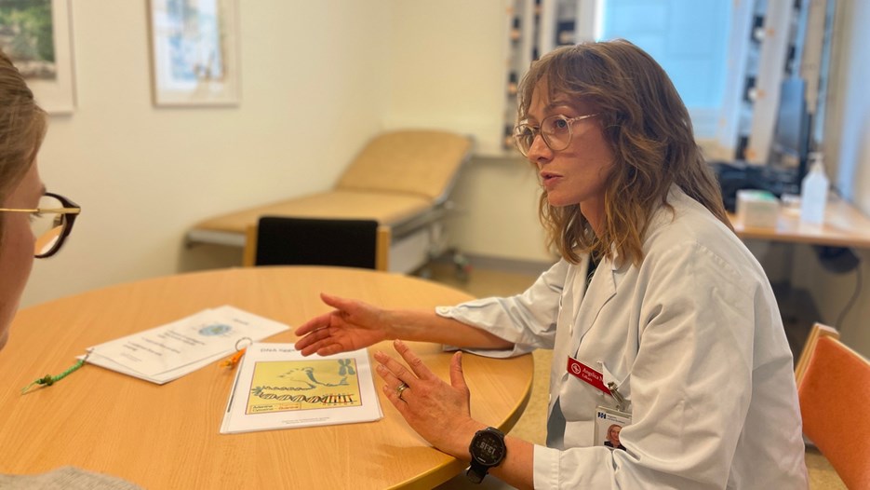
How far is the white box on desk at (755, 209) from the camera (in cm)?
247.1
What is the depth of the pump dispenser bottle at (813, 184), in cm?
260.0
